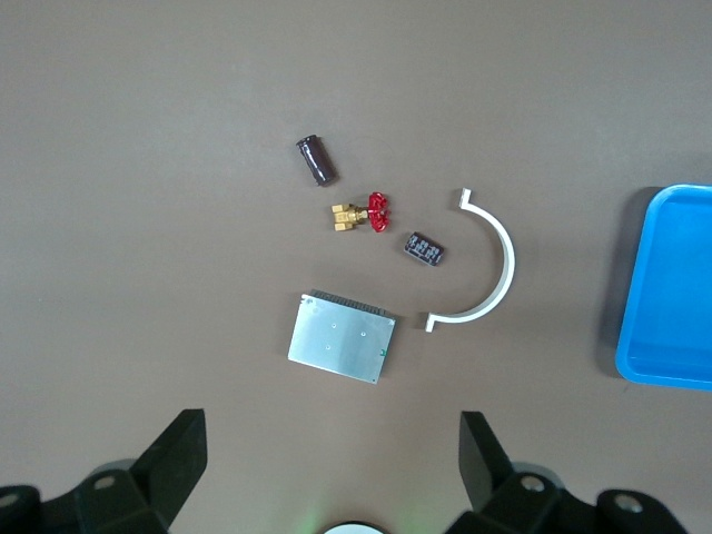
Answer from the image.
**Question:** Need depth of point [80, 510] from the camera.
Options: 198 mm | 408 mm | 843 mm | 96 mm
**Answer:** 96 mm

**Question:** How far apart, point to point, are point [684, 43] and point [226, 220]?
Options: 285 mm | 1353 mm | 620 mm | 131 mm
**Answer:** 620 mm

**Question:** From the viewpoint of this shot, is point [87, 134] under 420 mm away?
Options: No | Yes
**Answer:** No

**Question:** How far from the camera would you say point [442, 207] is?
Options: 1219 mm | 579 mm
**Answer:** 579 mm

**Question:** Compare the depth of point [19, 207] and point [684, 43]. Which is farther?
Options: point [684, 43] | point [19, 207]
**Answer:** point [19, 207]

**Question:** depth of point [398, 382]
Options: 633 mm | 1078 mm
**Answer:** 633 mm

